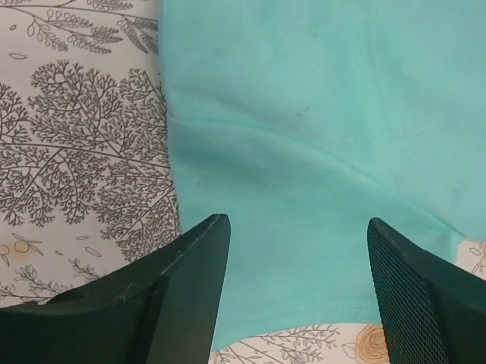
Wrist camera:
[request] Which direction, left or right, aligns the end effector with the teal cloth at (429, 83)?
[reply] Right.
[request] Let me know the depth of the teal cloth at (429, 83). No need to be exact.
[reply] 9 inches.
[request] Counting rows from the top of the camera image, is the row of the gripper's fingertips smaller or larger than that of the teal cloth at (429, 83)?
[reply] Larger.
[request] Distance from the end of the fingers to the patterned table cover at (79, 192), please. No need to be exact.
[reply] 5 inches.
